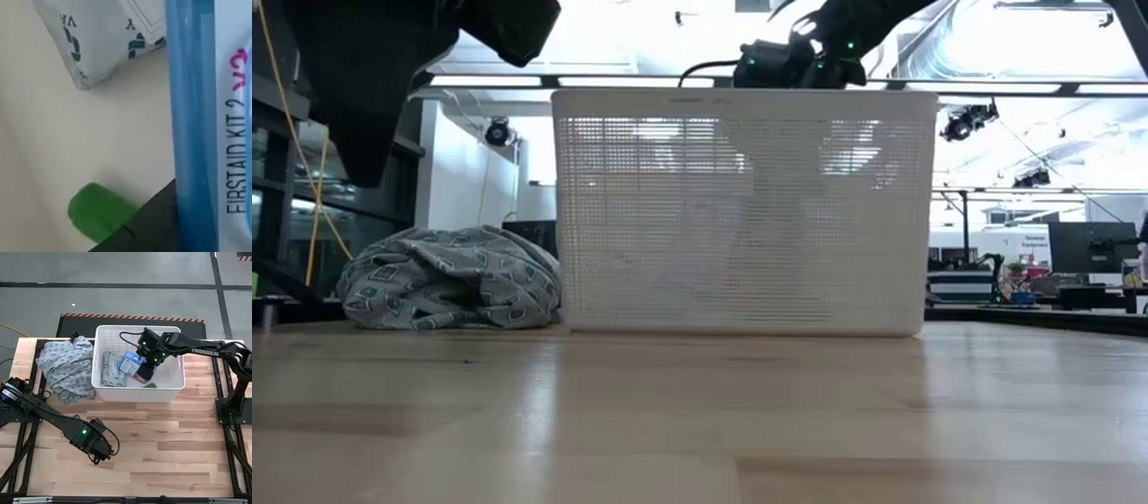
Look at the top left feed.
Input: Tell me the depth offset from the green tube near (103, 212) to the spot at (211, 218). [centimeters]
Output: -13.8 cm
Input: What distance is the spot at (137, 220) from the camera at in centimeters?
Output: 8.0 cm
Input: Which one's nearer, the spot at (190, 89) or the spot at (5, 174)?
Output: the spot at (190, 89)
